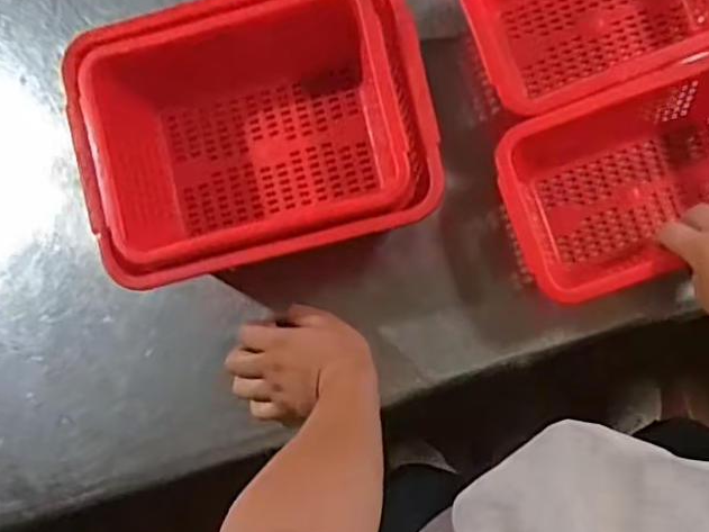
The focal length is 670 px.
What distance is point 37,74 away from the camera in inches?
30.51

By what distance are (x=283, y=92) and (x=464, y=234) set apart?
0.220m

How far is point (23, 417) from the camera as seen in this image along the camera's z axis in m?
0.712

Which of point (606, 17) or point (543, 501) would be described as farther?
point (606, 17)

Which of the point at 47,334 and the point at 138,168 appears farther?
the point at 47,334

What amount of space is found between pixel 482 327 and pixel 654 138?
23.6 centimetres

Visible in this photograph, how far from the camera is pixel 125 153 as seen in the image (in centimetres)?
64.2

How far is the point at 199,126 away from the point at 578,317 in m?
0.408

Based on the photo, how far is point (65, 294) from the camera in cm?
72.0

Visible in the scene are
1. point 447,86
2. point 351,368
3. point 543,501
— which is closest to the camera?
point 543,501

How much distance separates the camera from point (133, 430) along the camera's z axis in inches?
27.43

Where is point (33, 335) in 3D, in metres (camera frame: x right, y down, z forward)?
(-0.329, 0.076, 0.727)

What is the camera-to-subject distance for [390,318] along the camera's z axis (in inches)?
25.58

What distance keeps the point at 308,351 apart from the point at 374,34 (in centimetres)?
27.9

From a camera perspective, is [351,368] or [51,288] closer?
[351,368]

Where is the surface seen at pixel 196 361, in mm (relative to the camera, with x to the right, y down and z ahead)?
(-157, 99, 688)

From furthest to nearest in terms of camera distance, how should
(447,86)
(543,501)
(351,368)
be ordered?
(447,86)
(351,368)
(543,501)

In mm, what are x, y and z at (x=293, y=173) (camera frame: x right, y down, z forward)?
(-55, -85, 668)

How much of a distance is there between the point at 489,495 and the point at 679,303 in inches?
11.86

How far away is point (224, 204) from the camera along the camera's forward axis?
0.678 meters

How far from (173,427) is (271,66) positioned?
368mm

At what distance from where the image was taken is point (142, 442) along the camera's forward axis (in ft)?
2.280

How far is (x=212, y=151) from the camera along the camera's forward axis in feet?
2.236
